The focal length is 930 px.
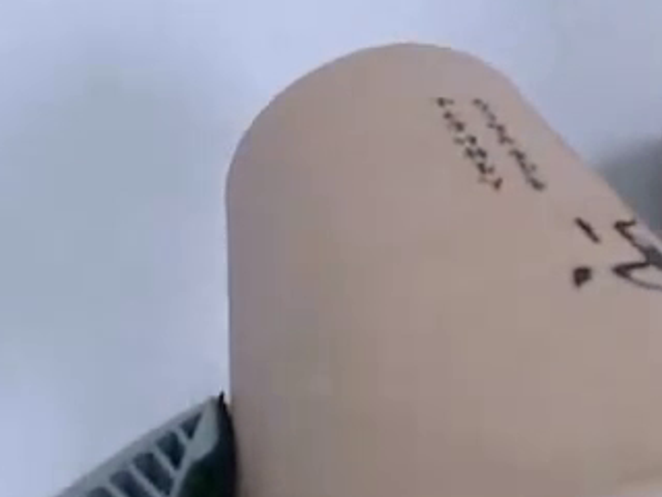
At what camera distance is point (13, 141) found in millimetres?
262

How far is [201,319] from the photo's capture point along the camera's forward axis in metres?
0.26

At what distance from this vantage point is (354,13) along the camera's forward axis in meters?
0.26

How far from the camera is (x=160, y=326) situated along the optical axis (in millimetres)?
257

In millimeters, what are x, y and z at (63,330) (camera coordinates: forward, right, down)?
(259, -75, 23)

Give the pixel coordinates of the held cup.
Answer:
(493, 367)

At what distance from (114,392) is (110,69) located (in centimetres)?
9.0

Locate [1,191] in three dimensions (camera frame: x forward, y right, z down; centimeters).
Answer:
(26.2, -9.4, -1.6)

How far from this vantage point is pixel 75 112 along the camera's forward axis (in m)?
0.26

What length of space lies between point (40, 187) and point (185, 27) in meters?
0.06

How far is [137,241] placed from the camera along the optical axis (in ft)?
0.85

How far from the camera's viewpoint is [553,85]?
0.824ft

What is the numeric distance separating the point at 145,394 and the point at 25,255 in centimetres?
5.2

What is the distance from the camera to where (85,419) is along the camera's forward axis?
0.26 metres

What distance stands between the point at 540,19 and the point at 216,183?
0.318 feet
